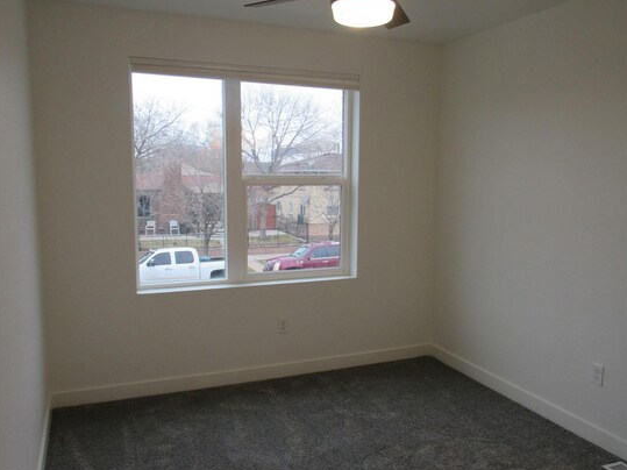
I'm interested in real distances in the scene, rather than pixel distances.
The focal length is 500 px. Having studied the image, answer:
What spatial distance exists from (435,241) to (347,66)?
157cm

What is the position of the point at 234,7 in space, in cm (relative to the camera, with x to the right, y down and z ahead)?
(-49, -140, 313)

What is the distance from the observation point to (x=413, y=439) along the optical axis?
287cm

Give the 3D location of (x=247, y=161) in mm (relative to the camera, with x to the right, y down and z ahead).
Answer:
(-483, -537, 3668)

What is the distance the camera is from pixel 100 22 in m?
3.11

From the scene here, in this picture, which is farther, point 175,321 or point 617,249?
point 175,321

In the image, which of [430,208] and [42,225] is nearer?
[42,225]

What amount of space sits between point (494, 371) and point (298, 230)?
1778mm

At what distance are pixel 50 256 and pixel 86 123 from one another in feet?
2.81

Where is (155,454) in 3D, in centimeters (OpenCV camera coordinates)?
(-86, 119, 267)

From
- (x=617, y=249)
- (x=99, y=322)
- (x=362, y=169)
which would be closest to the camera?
(x=617, y=249)

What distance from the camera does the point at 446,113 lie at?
402 centimetres

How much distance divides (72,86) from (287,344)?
2265 millimetres

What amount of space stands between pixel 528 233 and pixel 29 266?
293cm

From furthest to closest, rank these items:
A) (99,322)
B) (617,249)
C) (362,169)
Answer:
(362,169) → (99,322) → (617,249)

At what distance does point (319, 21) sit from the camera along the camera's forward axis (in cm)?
340

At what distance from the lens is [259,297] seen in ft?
12.0

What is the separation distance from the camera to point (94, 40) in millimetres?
3106

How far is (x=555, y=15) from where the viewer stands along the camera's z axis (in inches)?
120

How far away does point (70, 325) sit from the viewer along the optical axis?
10.5ft

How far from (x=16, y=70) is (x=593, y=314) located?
328 cm

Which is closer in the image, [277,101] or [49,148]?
[49,148]

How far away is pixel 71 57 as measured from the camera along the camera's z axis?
3063 mm
